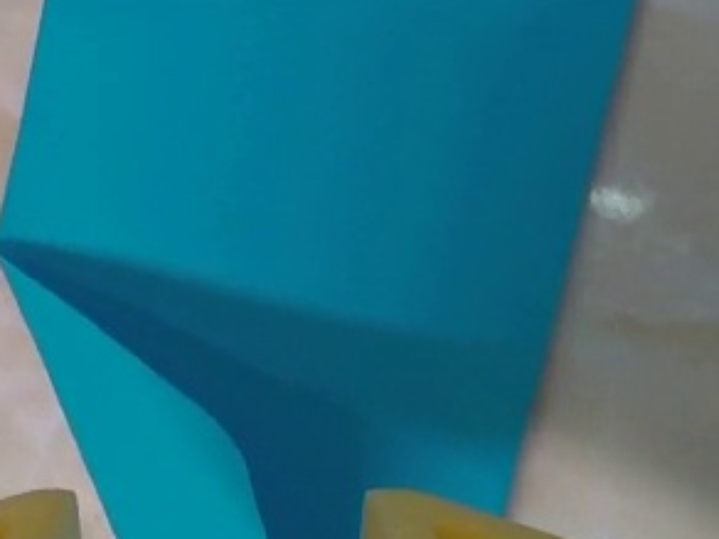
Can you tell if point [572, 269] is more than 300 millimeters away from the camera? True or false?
false

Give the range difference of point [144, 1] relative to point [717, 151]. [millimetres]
around 25 millimeters

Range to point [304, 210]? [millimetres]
around 145 millimeters

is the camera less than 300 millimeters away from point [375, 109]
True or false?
true

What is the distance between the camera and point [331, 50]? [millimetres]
around 141 millimeters

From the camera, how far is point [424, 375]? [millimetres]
around 141 millimeters

